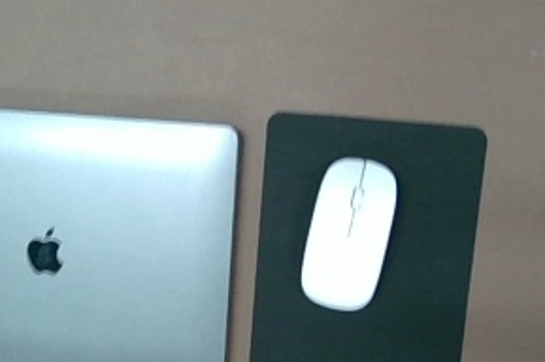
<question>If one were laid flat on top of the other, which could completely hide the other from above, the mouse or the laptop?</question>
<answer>The laptop</answer>
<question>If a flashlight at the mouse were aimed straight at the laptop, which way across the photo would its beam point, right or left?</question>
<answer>Left</answer>
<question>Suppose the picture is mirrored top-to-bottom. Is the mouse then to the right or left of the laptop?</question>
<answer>Right</answer>
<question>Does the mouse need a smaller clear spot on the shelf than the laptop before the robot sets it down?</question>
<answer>Yes</answer>
